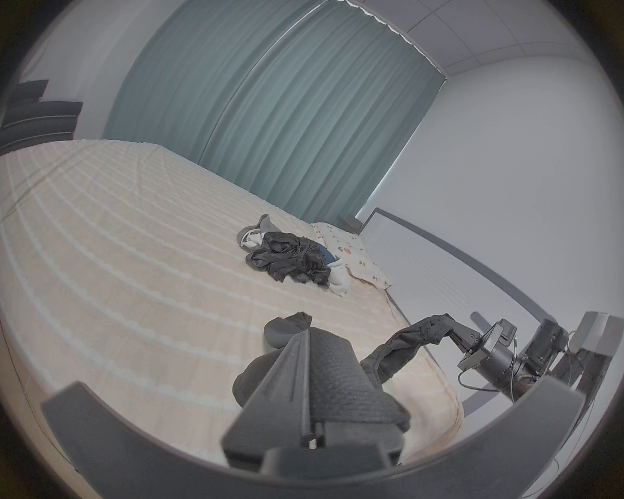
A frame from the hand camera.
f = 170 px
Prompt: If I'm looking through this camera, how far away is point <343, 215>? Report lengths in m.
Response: 1.84 metres

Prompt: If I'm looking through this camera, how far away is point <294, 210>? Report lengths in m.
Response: 1.73 metres

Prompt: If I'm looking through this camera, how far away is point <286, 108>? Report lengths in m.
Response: 1.27 metres

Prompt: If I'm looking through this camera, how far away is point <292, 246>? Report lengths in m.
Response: 0.58 metres

